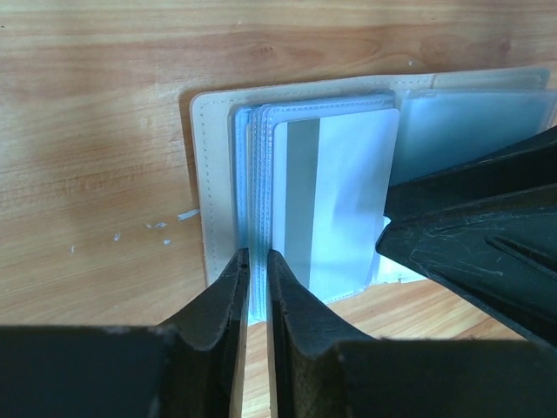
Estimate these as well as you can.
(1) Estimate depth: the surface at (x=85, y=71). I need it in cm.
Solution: 10.8 cm
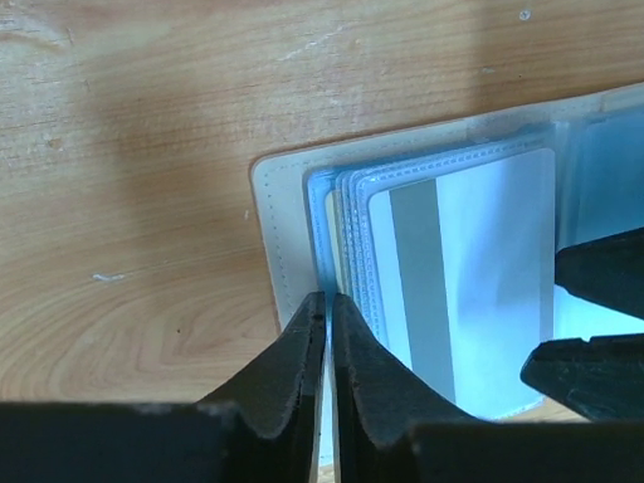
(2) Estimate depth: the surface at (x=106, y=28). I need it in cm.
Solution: 11.5 cm
